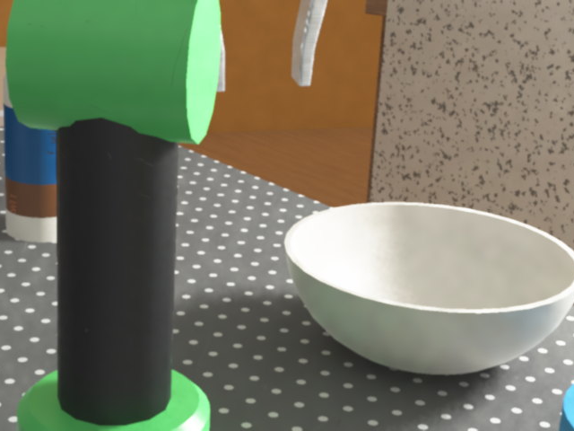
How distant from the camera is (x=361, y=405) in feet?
1.68

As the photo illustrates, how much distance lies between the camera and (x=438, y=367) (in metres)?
0.52

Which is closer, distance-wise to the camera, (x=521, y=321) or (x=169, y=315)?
(x=169, y=315)

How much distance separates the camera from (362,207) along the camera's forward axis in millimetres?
613

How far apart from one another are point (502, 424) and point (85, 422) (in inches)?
7.42

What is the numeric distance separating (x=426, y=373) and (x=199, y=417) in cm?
14.1

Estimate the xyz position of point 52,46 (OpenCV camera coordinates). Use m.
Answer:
(-0.074, -0.053, 0.365)

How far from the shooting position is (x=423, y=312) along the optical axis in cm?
49.1

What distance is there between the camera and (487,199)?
1117 millimetres

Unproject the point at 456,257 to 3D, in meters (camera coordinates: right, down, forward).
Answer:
(0.090, 0.022, 0.617)

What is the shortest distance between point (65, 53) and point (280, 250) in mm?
333

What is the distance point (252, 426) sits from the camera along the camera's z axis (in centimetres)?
48.8

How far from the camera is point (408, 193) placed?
1.19 meters

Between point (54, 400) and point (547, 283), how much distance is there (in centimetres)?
26.4

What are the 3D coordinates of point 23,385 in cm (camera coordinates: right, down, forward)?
(-11.6, 7.5, 50.9)

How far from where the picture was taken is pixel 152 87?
36.4 centimetres

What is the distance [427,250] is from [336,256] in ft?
0.17

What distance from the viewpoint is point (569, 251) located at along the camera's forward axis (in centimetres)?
56.7

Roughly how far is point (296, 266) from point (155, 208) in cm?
14.9
